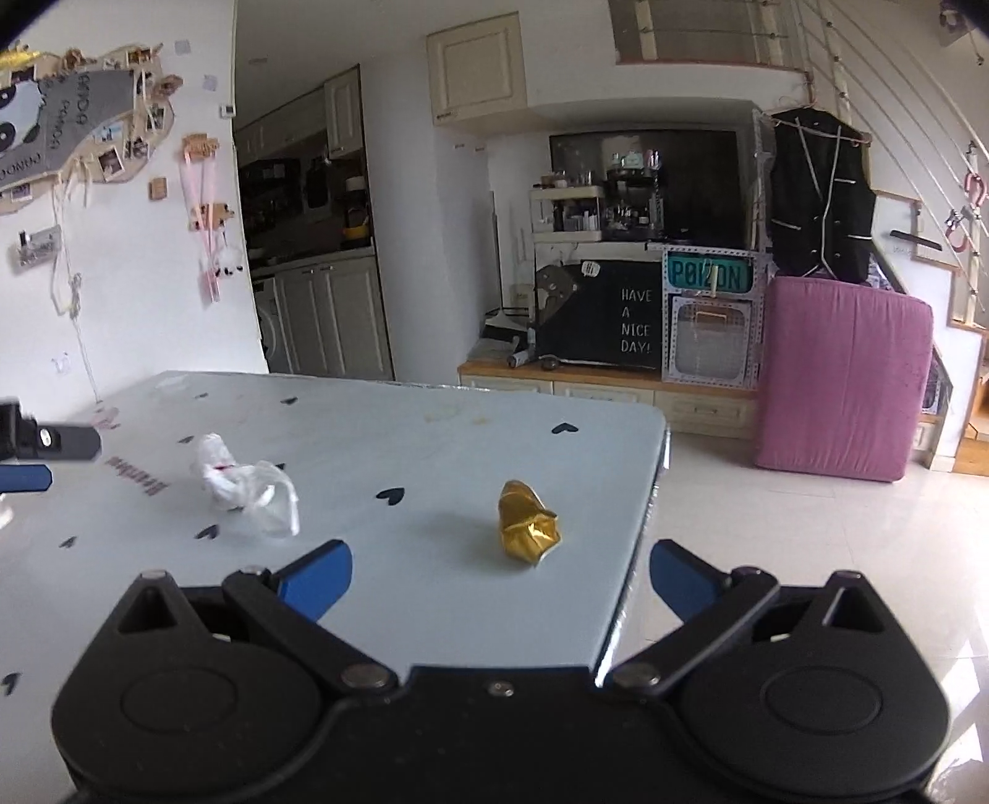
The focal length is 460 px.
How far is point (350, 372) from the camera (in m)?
2.641
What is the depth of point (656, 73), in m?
1.315
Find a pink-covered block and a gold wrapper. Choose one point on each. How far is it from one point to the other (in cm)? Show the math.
Pink-covered block: at (846, 353), depth: about 132.8 cm
Gold wrapper: at (526, 526), depth: about 29.8 cm
Difference in the image plane: about 127.2 cm
Depth difference = 132.8 - 29.8 = 103.0 cm
Total distance = sqrt(difference in the image plane^2 + depth difference^2) = sqrt(127.2^2 + 103.0^2) = 163.7 cm
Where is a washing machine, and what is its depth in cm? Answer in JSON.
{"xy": [266, 300], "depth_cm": 270.8}
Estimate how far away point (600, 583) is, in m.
0.271
